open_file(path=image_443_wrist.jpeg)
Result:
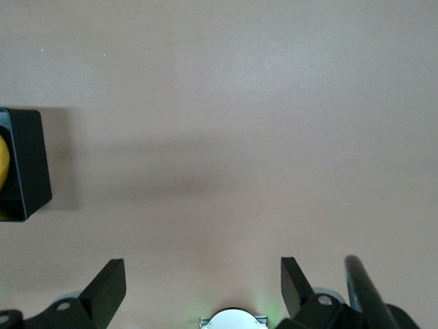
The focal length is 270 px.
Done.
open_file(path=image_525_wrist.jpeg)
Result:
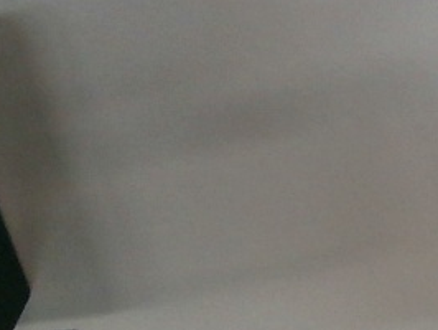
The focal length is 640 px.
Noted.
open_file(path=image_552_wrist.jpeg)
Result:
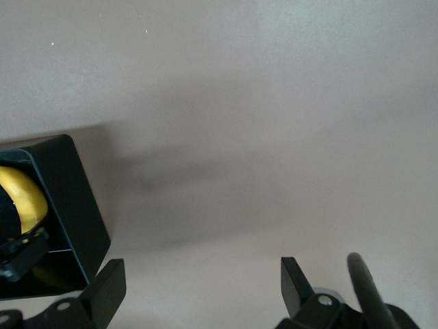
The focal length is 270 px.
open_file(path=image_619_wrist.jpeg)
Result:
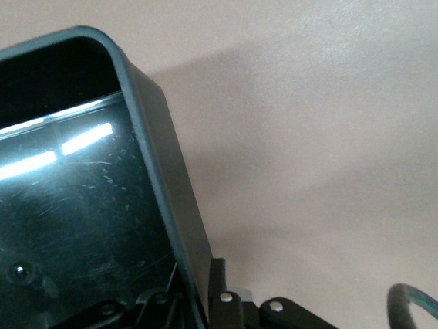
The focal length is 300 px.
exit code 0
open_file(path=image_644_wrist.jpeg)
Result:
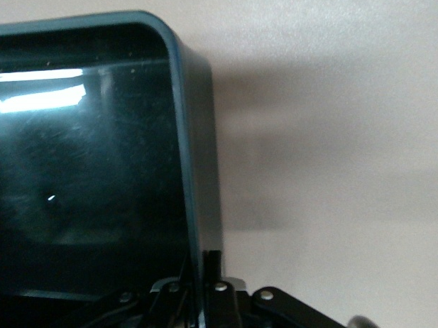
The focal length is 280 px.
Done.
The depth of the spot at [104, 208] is 252 millimetres.
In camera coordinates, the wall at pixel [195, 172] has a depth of 124 millimetres.
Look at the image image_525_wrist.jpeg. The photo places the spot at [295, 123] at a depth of 441 millimetres.
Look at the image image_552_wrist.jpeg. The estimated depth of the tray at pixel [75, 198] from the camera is 396 millimetres.
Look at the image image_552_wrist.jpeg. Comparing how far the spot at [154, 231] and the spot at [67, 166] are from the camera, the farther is the spot at [154, 231].
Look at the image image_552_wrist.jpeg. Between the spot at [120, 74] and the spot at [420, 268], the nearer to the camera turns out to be the spot at [120, 74].
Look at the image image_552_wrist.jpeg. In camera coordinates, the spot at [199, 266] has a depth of 507 millimetres.
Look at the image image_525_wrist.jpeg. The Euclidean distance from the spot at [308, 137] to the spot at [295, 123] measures 15 millimetres.
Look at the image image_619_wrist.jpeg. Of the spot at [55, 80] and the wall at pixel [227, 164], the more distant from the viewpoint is the wall at pixel [227, 164].
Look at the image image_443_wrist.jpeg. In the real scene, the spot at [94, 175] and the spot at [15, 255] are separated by 326 millimetres, point to point.
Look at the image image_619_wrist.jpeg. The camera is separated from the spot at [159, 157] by 114 millimetres.
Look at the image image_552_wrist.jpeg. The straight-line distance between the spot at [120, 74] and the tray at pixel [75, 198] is 197 millimetres.
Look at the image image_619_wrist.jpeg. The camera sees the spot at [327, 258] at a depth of 220 millimetres.
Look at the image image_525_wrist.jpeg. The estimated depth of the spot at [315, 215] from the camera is 472 millimetres.
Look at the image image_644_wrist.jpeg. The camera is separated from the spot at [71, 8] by 192 millimetres.
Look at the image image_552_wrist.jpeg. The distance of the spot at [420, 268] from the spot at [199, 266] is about 410 millimetres.
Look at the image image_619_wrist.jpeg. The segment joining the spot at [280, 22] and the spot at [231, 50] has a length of 36 millimetres.
